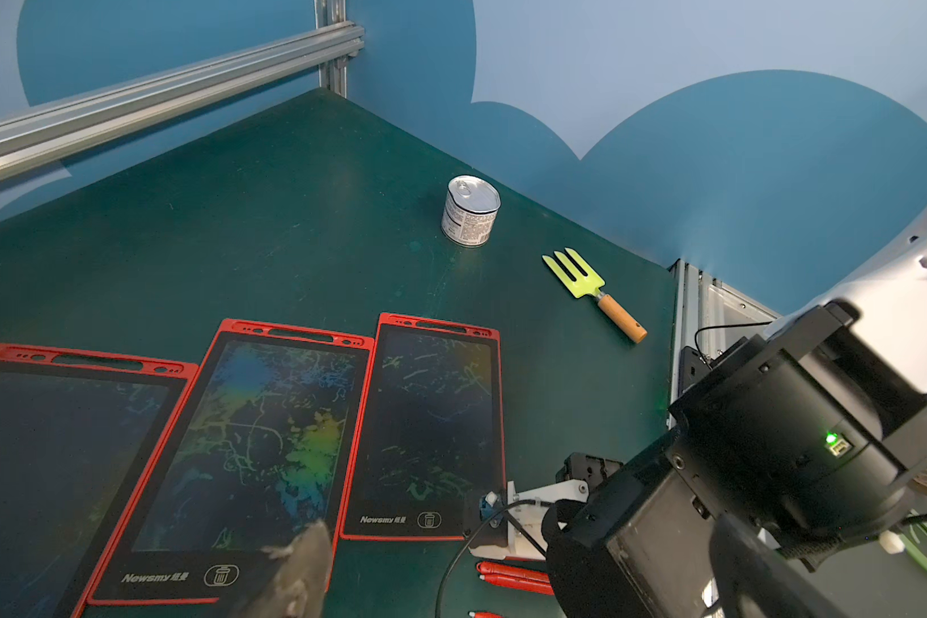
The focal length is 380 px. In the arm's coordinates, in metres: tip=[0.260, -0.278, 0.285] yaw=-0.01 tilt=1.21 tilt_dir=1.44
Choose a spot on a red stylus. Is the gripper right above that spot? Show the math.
Red stylus: pixel (495, 579)
Going straight down, the gripper lands: below the picture
Error right in the picture ≈ 0.063 m
Error up in the picture ≈ 0.026 m
Picture right, in the arm's axes = (cos(yaw), sin(yaw)) = (cos(-0.01), sin(-0.01)) = (1.000, -0.010)
Picture up, in the arm's axes = (-sin(yaw), cos(yaw)) = (0.010, 1.000)
Move = error right × picture right + error up × picture up = 0.063 × (1.000, -0.010) + 0.026 × (0.010, 1.000) = (0.063, 0.025) m
Target = tip + move = (0.260, -0.278) + (0.063, 0.025) = (0.323, -0.253) m
Length of the move = √(0.063² + 0.025²) = 0.068 m
Lined up (within 0.02 m)? 0.068 ≥ 0.02, so no
